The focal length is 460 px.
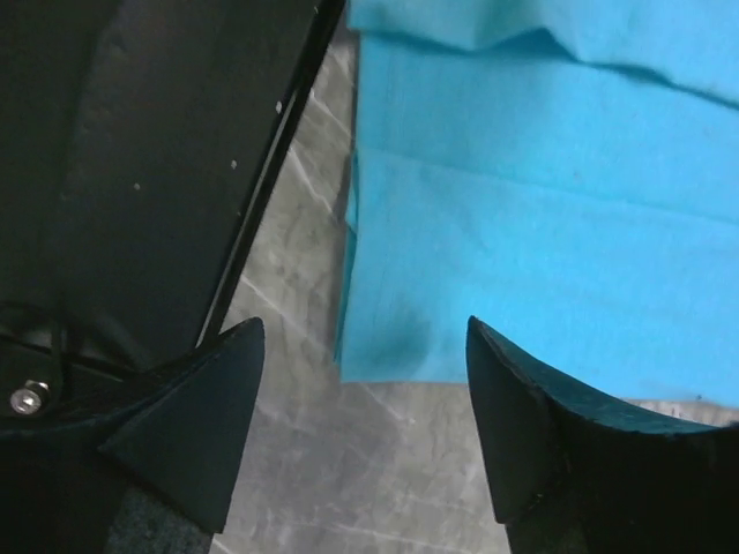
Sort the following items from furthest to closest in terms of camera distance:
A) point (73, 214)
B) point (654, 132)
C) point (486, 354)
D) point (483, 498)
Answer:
point (483, 498) → point (654, 132) → point (73, 214) → point (486, 354)

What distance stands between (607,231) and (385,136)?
10.4 cm

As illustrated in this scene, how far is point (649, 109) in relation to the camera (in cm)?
18.5

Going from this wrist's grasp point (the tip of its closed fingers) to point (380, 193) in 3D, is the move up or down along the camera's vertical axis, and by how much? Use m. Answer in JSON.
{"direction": "up", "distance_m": 0.050}

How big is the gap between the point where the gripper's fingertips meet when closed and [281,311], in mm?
50

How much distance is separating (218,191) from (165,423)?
0.359 ft

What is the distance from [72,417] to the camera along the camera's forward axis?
7.1 cm

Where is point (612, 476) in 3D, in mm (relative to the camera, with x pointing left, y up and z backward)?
(-29, -25, -55)

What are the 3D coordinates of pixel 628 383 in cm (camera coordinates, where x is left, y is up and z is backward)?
(-11.5, -5.0, -20.7)

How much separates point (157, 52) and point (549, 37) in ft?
0.477

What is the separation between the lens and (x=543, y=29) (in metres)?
0.171

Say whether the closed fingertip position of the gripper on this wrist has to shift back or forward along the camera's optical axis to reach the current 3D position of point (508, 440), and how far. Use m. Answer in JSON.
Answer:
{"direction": "back", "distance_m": 0.051}

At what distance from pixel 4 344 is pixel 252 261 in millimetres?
97

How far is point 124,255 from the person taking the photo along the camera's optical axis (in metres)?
0.172

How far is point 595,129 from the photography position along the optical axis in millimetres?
184

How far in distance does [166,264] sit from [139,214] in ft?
0.070

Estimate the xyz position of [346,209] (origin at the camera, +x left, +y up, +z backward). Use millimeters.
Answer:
(13, 26, -180)

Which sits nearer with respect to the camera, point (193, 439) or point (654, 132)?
point (193, 439)

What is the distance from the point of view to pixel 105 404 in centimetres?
7.9

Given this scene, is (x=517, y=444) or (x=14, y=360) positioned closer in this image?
(x=517, y=444)

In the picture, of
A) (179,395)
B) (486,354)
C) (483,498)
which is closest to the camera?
(179,395)

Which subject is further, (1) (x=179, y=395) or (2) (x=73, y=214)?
(2) (x=73, y=214)

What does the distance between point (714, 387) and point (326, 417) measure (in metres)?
0.178

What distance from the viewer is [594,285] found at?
0.197m

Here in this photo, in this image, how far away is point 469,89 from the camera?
17.4 centimetres

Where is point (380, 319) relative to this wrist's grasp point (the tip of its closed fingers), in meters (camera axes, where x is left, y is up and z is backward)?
(-0.006, 0.000, -0.038)

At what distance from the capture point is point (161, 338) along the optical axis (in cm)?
18.1
